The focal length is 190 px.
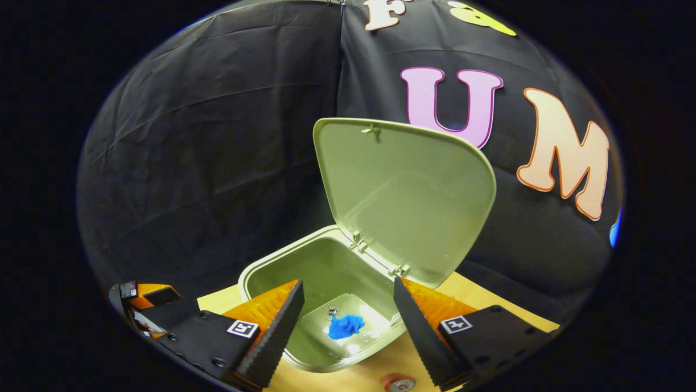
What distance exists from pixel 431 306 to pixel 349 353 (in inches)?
15.11

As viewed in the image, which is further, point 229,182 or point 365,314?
point 229,182

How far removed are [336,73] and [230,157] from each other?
661mm

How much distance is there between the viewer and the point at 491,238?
440 mm

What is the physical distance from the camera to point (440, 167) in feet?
0.36

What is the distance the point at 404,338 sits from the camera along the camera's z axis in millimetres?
302

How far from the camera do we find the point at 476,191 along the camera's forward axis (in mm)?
98

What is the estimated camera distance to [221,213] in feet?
2.28

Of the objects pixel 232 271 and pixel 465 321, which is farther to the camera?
pixel 232 271

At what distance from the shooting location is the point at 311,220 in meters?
0.98

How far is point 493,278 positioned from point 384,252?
1.907 ft

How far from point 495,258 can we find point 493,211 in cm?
19.2

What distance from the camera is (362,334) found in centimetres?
32.6

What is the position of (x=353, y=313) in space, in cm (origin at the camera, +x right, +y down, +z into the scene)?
(1.6, 32.0, 37.5)

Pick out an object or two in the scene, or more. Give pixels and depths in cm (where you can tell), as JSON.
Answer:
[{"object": "red pop can", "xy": [398, 383]}, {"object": "raised lid", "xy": [405, 197], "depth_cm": 15.1}, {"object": "bin", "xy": [257, 277]}]

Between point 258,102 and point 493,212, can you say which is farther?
point 258,102

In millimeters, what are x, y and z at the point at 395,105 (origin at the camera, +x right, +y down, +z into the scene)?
(156, -343, 547)

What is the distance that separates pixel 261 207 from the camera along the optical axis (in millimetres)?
822
